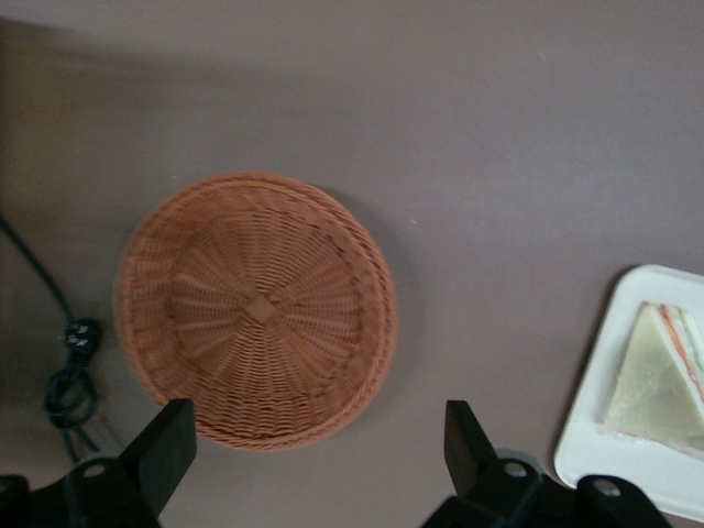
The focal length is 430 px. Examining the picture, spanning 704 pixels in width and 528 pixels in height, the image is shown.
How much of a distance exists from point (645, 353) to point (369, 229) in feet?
1.070

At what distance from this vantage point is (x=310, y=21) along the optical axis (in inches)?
17.13

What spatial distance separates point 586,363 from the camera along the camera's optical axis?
46.8cm

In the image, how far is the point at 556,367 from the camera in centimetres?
47.1

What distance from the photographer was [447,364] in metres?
0.480

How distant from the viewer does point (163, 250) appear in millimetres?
453

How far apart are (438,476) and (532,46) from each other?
0.481 meters

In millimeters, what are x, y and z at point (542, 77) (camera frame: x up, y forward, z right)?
(193, 427, 189)

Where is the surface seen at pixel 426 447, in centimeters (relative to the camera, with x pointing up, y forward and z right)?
(-20.8, 49.8, 8.3)

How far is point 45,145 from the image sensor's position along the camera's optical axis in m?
0.476

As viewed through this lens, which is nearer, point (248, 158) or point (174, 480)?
point (174, 480)

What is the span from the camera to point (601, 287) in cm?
45.4

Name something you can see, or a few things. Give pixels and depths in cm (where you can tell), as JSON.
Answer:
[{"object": "sandwich", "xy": [655, 380], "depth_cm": 45.9}, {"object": "tray", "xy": [616, 451], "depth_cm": 47.6}, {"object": "black cable", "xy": [72, 363]}]

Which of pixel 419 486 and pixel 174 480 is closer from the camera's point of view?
pixel 174 480

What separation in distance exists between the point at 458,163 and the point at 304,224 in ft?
0.570

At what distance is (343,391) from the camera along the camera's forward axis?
18.00 inches

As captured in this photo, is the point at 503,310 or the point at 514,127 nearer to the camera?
the point at 514,127

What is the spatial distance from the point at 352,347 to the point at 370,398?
59 millimetres
